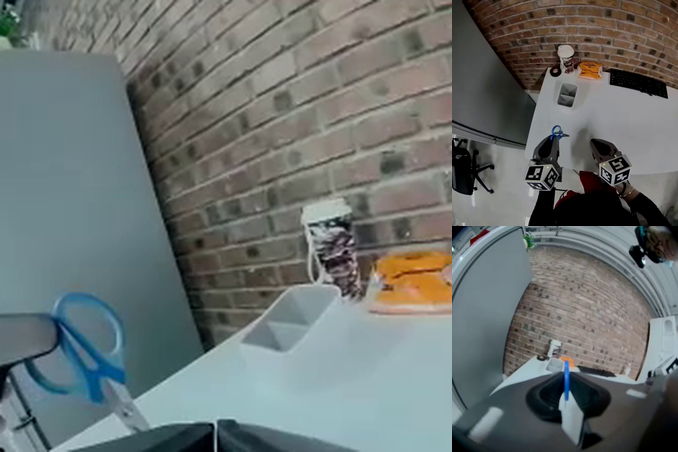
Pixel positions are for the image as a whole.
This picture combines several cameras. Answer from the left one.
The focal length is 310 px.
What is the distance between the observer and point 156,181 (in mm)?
918

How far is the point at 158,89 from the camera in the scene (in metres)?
0.822

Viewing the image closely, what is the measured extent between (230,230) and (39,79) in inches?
23.32

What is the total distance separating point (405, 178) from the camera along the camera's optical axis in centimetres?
47.1

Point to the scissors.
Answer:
[87,344]

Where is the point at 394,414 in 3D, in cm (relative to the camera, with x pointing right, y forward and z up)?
(15.8, 23.3, -16.9)

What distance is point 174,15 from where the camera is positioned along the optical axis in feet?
2.377

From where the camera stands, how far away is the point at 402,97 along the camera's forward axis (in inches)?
17.64

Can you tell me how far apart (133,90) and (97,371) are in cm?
90.8

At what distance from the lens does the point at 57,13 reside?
114.9 cm

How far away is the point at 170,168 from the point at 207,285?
1.140 feet

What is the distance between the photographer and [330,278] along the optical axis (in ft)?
1.665

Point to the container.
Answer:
(291,318)

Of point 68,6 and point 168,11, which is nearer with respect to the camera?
point 168,11

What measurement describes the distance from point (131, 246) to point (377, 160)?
1.875 feet

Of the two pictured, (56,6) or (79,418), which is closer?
(79,418)

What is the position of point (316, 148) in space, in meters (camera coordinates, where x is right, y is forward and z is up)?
(0.168, 0.569, 0.148)

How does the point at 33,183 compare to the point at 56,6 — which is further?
the point at 56,6

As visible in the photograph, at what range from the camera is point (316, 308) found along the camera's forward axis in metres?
0.397
